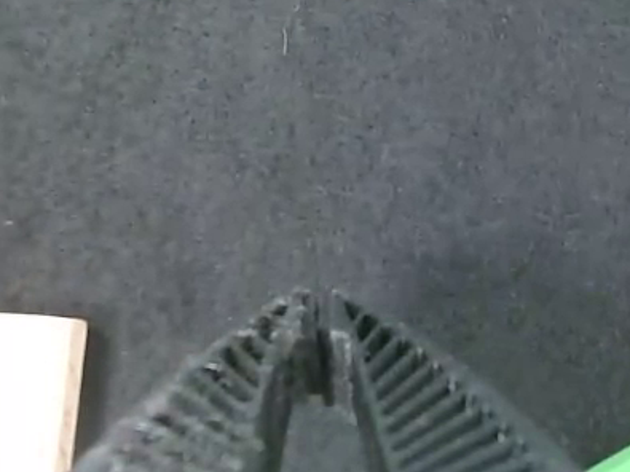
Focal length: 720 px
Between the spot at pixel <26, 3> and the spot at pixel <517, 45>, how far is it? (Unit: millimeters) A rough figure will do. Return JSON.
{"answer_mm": 117}
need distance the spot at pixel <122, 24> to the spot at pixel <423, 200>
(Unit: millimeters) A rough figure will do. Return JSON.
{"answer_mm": 82}
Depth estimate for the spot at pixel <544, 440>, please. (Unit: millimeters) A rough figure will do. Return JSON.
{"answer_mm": 90}
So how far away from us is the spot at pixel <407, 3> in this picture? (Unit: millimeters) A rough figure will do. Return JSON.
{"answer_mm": 172}
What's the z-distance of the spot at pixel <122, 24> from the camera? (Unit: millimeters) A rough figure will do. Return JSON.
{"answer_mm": 174}
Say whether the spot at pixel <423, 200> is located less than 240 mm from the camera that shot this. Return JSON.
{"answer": true}
